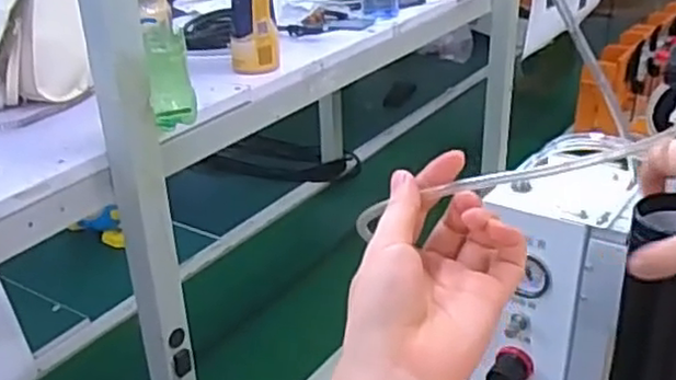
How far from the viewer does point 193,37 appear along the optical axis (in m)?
1.146

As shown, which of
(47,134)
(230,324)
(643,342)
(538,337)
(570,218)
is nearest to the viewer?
(643,342)

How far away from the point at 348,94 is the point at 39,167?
1867 millimetres

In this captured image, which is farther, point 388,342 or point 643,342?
point 643,342

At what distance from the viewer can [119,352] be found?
4.816 ft

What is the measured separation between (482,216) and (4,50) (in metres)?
0.724

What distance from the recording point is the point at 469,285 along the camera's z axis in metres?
0.374

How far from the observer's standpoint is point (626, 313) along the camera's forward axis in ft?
1.541

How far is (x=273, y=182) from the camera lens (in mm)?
2209

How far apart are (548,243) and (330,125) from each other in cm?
139.5

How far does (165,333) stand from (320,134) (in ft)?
4.010

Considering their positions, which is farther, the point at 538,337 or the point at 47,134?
the point at 47,134

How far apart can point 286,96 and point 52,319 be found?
81.0cm

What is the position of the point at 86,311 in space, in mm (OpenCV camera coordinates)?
(-570, 275, 1600)

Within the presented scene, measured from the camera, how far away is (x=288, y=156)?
6.758ft

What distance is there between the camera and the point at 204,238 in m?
1.750

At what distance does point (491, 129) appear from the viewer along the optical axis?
5.624ft

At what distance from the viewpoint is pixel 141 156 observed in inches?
29.44

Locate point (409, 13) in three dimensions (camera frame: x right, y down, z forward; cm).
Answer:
(12.5, -31.6, 135.0)

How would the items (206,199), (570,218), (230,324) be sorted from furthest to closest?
(206,199), (230,324), (570,218)

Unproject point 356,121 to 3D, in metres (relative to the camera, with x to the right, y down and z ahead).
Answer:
(0.060, -0.236, 2.558)

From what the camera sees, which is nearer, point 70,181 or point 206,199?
point 70,181

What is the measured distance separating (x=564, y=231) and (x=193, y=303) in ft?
4.051
